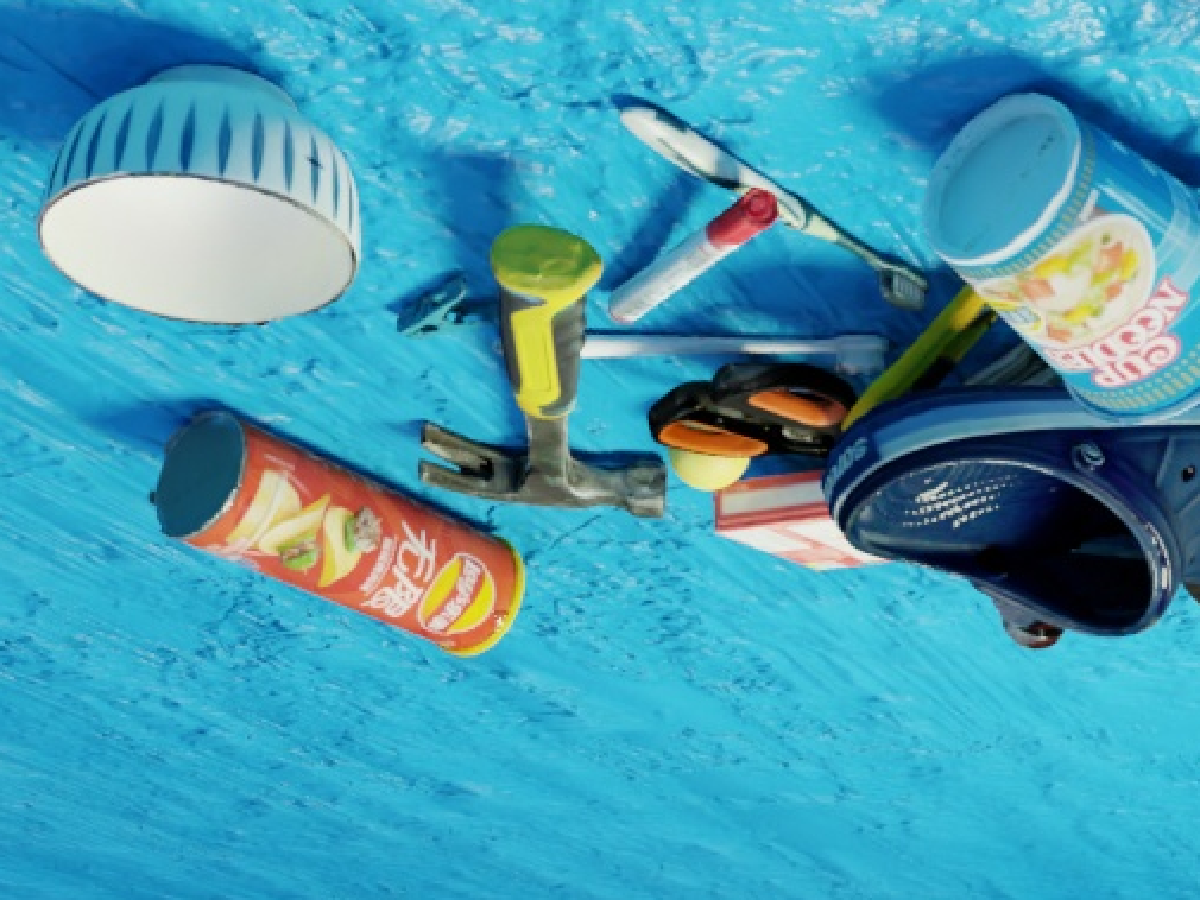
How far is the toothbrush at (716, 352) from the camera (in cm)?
99.2
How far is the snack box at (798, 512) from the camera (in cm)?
113.0
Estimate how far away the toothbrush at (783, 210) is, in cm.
87.0
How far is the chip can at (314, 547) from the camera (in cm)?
115.5
